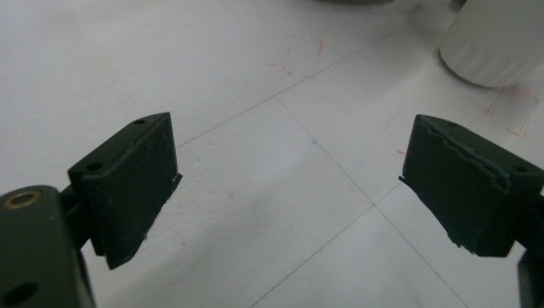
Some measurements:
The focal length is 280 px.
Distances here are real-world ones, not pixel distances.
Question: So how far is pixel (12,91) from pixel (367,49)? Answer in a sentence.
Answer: The direct distance between pixel (12,91) and pixel (367,49) works out to 24.3 cm.

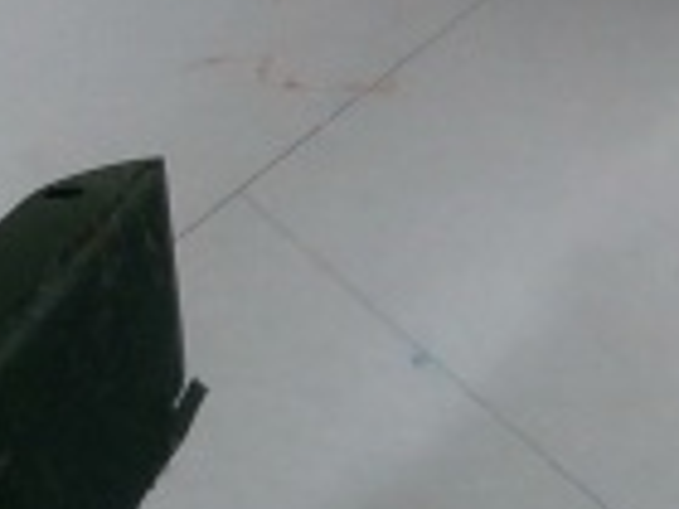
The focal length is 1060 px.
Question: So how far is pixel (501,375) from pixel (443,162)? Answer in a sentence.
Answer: The direct distance between pixel (501,375) and pixel (443,162) works out to 4.0 cm.

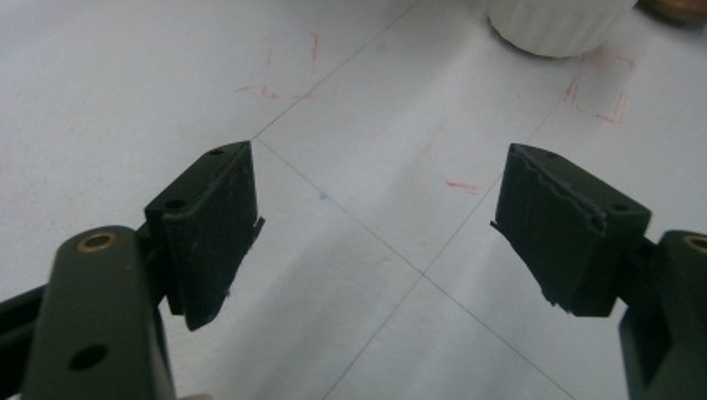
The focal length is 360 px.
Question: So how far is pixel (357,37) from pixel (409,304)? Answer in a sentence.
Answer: The direct distance between pixel (357,37) and pixel (409,304) works out to 13.6 cm.

